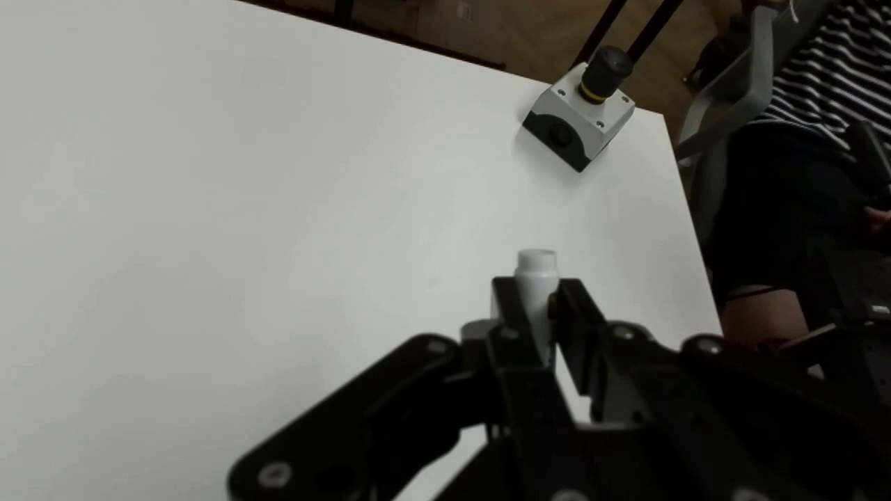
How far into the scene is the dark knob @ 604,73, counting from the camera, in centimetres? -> 46.6 centimetres
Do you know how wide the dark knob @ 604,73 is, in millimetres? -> 35 millimetres
